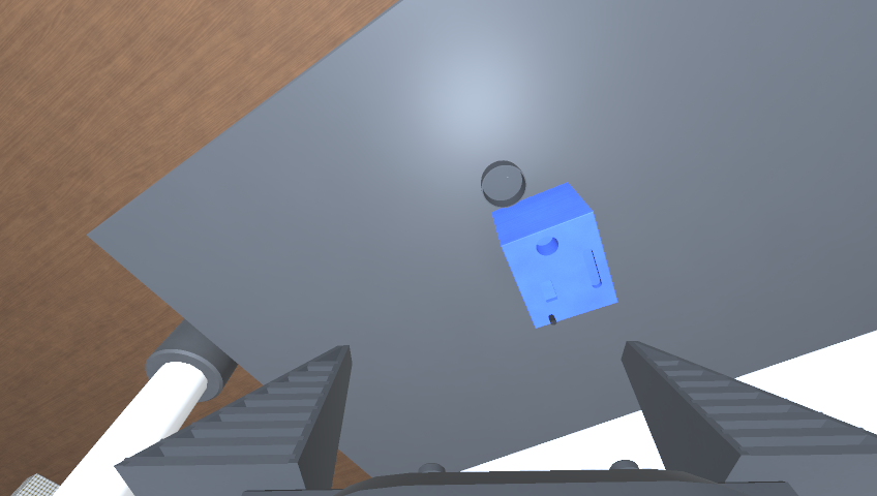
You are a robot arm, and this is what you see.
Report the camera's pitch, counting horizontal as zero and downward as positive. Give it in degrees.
~61 degrees

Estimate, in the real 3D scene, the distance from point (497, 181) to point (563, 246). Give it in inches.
~3 in

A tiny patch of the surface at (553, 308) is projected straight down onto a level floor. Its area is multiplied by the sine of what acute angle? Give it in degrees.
~90 degrees

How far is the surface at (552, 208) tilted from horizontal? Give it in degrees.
~90 degrees

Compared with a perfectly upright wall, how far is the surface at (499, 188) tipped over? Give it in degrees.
~90 degrees

